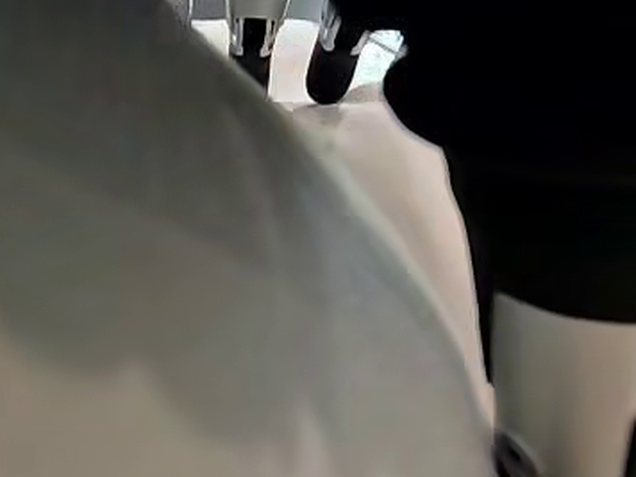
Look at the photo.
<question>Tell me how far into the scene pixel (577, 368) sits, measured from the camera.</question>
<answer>about 2.6 inches</answer>
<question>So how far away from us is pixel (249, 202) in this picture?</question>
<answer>about 2.7 inches</answer>
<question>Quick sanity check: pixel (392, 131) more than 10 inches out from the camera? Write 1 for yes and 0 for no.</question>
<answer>0</answer>
